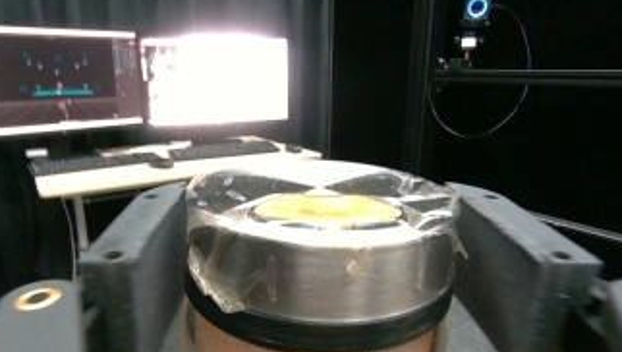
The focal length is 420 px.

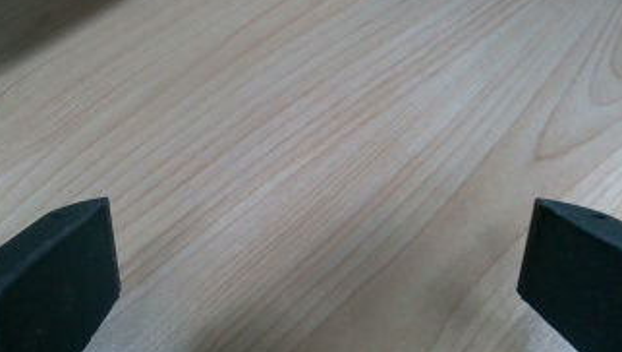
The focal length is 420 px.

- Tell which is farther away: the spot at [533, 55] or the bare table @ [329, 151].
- the spot at [533, 55]
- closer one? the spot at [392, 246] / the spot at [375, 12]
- the spot at [392, 246]
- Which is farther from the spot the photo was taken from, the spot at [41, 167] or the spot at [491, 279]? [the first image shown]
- the spot at [41, 167]
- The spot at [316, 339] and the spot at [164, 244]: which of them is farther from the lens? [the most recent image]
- the spot at [164, 244]
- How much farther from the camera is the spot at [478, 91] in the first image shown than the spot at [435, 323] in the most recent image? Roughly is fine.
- 4 feet
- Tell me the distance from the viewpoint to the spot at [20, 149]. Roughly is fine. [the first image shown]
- 5 feet
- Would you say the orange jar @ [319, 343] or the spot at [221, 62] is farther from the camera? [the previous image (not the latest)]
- the spot at [221, 62]
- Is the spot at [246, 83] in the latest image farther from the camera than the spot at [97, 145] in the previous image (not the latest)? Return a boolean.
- false
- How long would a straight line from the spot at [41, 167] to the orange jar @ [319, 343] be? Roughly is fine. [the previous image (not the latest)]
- 5 feet
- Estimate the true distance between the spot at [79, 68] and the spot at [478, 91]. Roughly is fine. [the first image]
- 5 feet
